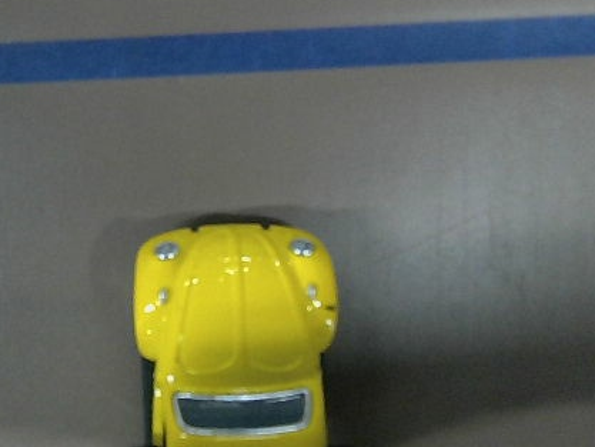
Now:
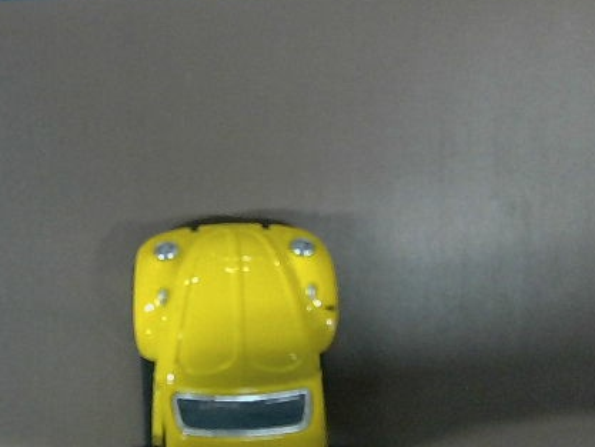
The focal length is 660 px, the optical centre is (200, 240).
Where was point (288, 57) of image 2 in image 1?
[291, 138]
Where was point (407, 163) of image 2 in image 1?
[406, 238]
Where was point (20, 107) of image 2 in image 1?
[31, 187]
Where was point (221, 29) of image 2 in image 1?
[226, 111]
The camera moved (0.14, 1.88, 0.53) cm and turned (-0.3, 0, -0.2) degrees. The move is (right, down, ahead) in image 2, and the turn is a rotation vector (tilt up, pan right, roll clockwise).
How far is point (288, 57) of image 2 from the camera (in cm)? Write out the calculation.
Match in image 1: (291, 138)
Lens distortion: small
Without the rotation = (291, 138) rotated by (0.3, 0, 0.2) degrees = (291, 135)
Disparity in y = 135 - 57 = 78 px
Pixels from centre = 135 - 240 = -105 px
Depth = (focal length × move down - pixels from centre × move ahead) / disparity = (660 × 1.88 - (-105) × 0.53) / 78 = (1240.8 - (-55.65)) / 78 = 1296.45 / 78 = 16.6 cm
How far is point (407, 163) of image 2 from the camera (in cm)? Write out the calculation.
Match in image 1: (406, 238)
Lens distortion: small
Without the rotation = (406, 238) rotated by (0.3, 0, 0.2) degrees = (406, 235)
Disparity in y = 235 - 163 = 72 px
Pixels from centre = 235 - 240 = -5 px
Depth = (focal length × move down - pixels from centre × move ahead) / disparity = (660 × 1.88 - (-5) × 0.53) / 72 = (1240.8 - (-2.65)) / 72 = 1243.45 / 72 = 17.3 cm
